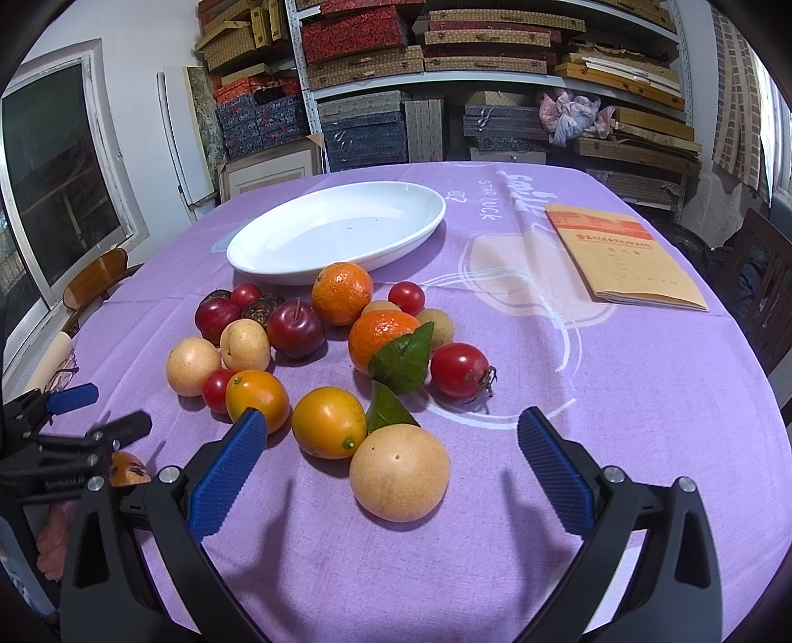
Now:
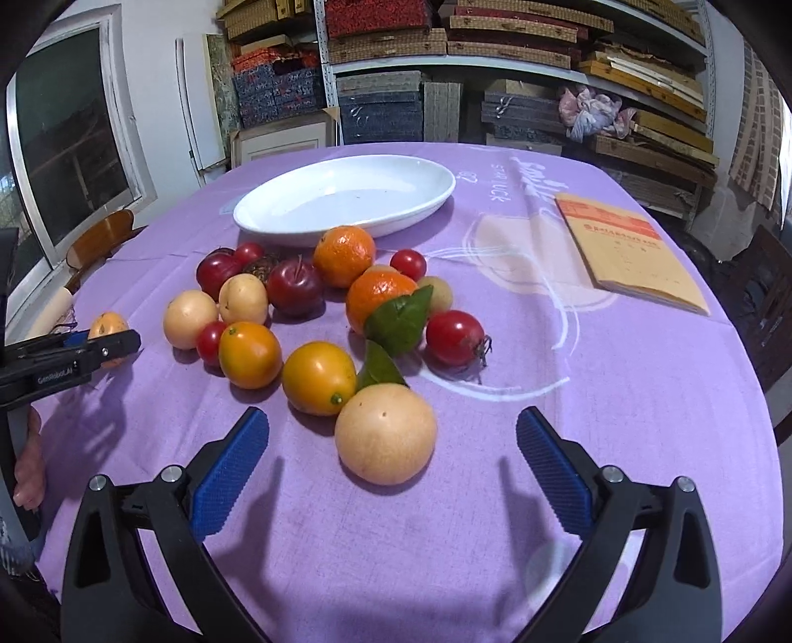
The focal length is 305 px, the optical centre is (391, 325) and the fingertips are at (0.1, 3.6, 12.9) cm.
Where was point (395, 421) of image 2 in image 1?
[408, 462]
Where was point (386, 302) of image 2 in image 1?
[388, 342]
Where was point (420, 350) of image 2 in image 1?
[426, 385]
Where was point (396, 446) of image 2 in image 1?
[411, 486]
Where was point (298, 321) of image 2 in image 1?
[302, 363]
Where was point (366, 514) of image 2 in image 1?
[386, 550]
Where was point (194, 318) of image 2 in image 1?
[197, 366]
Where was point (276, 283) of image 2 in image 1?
[277, 326]
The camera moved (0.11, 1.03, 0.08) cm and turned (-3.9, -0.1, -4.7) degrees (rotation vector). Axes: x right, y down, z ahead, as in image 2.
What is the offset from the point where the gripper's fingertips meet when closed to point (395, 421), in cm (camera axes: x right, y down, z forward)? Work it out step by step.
Match in image 1: (408, 462)
Lens distortion: too large to triangulate
Depth ~ 11.8 cm
Right of the camera ~ 0.2 cm
Down from the camera ~ 3.9 cm
From the fingertips = (right, down, depth) - fingertips = (0.2, 3.9, 11.8) - (0.1, 3.6, 12.9) = (0.1, 0.3, -1.1) cm
Would the fingertips close on that exact spot? yes
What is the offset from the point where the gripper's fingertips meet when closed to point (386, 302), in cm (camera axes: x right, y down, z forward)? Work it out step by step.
Match in image 1: (388, 342)
Lens distortion: small
Without the rotation = (388, 342) rotated by (3.9, 0.1, 4.7) degrees = (388, 321)
Shift in y = 321 - 302 = 19 px
Pixels from centre = 321 - 325 = -4 px
Depth = (focal length * move down - pixels from centre * move ahead) / shift = (305 * 1.03 - (-4) * 0.08) / 19 = (314.15 - (-0.32)) / 19 = 314.47 / 19 = 16.6 cm
Right of the camera = (x - centre x) * depth / focal length = (386 - 391) * 16.6 / 305 = -0.3 cm
Down from the camera = (y - centre y) * depth / focal length = (302 - 325) * 16.6 / 305 = -1.3 cm
From the fingertips = (right, down, depth) - fingertips = (-0.3, -1.3, 16.6) - (0.1, 3.6, 12.9) = (-0.4, -4.9, 3.7) cm
Would the fingertips close on that exact spot? no
